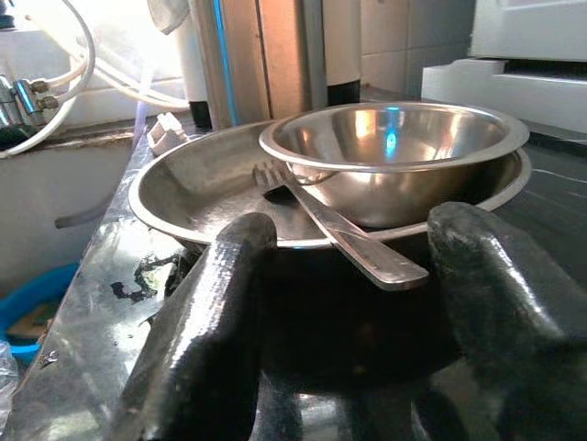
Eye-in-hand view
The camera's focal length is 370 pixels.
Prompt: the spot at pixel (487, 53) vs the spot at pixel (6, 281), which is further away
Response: The spot at pixel (6, 281).

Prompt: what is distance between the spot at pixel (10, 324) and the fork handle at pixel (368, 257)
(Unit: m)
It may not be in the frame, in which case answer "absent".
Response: ~0.519 meters.

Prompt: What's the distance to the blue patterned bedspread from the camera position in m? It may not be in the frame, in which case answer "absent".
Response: absent

